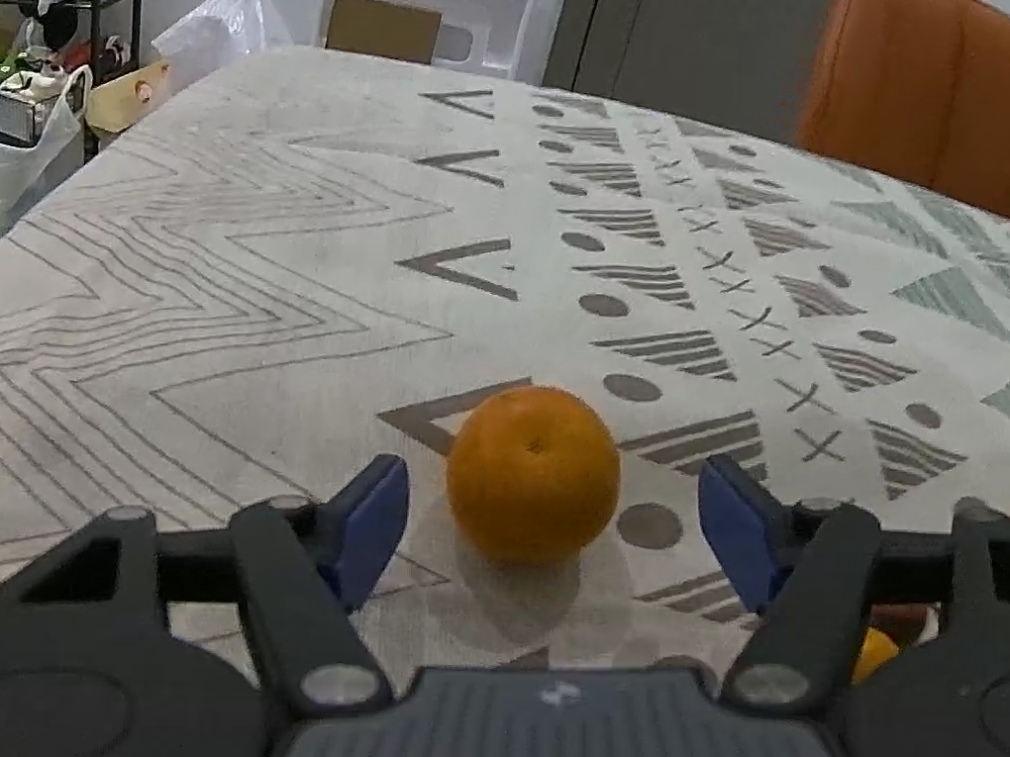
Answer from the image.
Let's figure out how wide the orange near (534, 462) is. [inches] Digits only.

1.6

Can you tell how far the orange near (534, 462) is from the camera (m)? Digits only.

0.159

